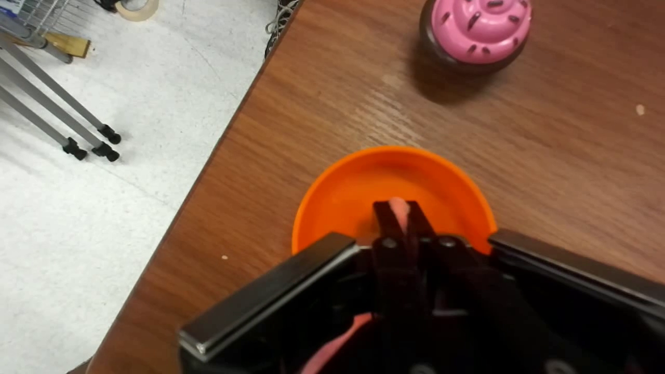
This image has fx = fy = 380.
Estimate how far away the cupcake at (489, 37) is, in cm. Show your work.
Real span: about 4.7 cm
Edges: (420, 37), (528, 37)
Span in the image = 528 - 420 = 108 px
Depth = focal length * real span / span in the image = 380 * 4.7 / 108 = 16.5 cm
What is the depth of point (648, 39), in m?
0.205
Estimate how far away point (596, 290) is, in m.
0.101
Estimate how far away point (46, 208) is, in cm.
98.3
